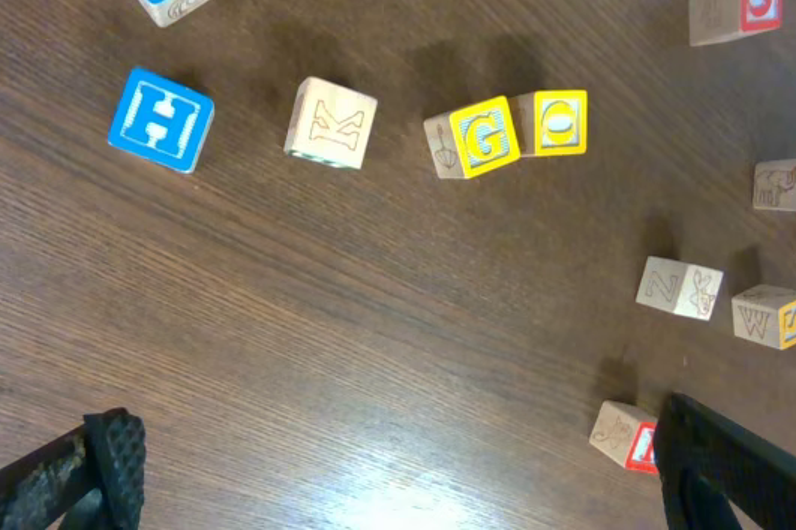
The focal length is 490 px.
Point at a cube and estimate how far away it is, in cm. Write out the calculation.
Location: (165, 113)
Edges: (147, 159), (176, 84)
Span in the image = √((176 − 147)² + (159 − 84)²) = 80 px
Actual span ≈ 3.0 cm
Depth = focal length × actual span ÷ span in the image = 490 × 3.0 ÷ 80 = 18.4 cm
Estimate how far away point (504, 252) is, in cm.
27.0
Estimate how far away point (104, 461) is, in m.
0.080
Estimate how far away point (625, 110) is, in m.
0.280
